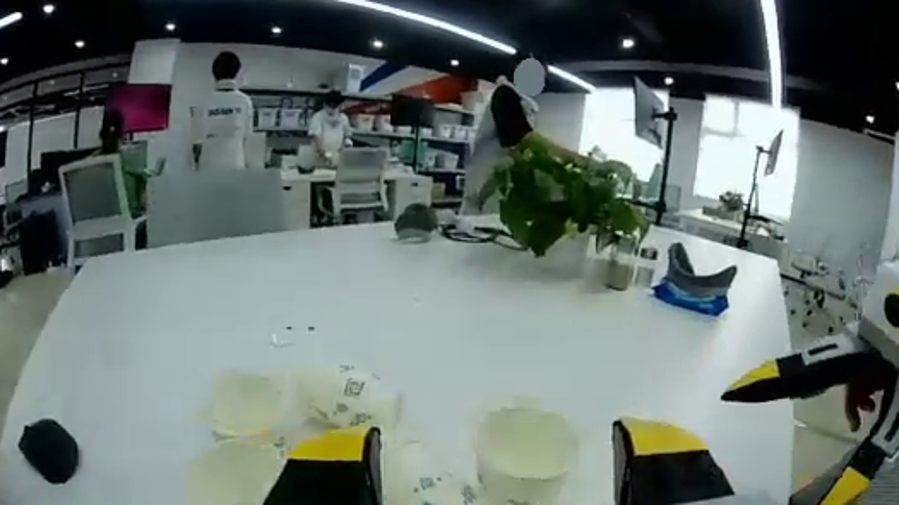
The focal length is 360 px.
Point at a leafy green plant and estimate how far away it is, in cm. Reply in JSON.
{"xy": [552, 197], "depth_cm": 70.6}
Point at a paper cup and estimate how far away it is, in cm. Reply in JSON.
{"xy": [526, 445], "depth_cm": 21.0}
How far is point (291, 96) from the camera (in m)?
4.160
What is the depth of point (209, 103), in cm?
151.2
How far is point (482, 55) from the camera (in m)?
5.501
